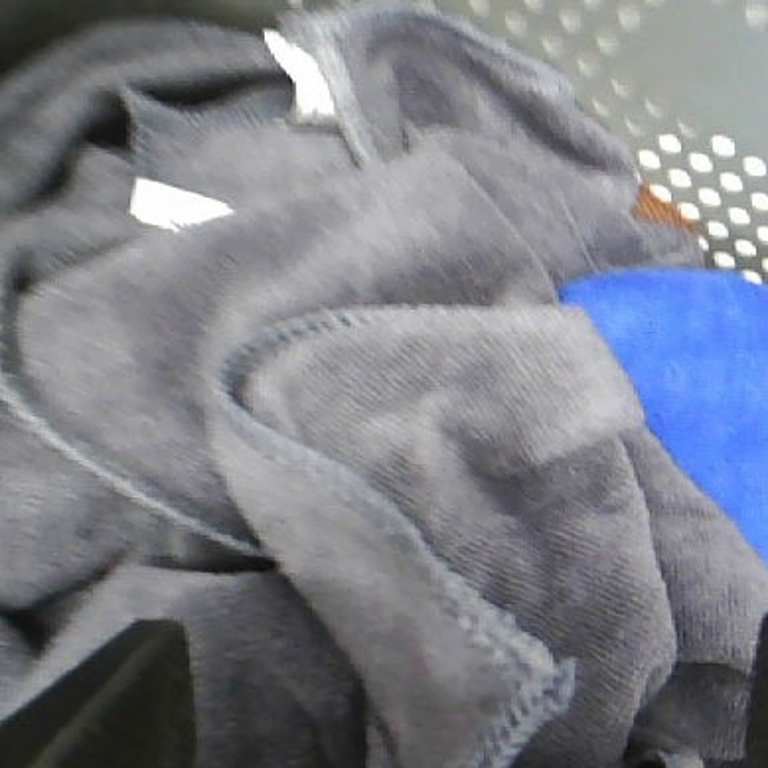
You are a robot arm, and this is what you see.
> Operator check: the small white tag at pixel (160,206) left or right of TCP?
Left.
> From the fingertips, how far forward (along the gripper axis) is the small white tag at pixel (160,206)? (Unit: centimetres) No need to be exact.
11 cm.
